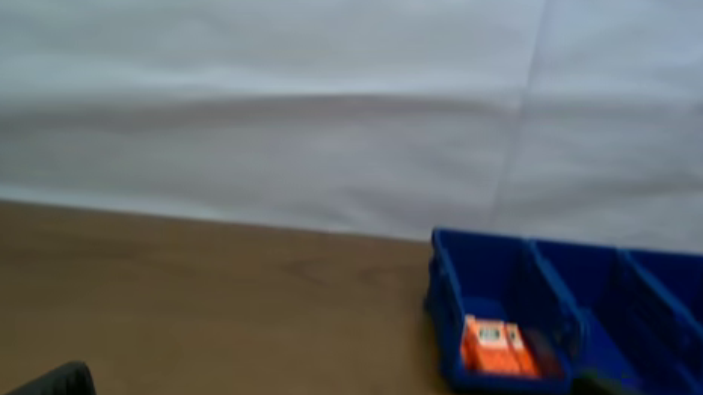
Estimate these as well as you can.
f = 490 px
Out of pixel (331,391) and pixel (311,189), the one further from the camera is pixel (311,189).
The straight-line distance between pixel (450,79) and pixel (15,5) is 521 millimetres.
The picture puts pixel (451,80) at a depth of 578 millimetres.
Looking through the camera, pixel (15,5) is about 563 millimetres away.
